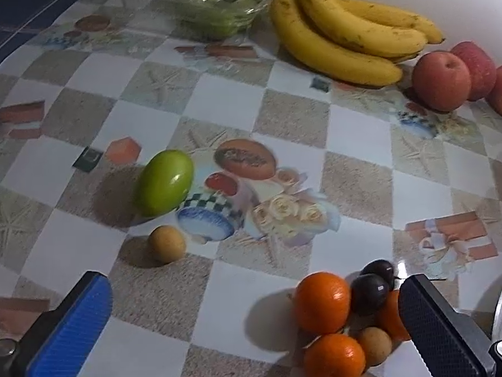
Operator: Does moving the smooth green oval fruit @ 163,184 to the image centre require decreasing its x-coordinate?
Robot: no
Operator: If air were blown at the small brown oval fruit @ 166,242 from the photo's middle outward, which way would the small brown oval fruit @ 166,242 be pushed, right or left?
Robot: left
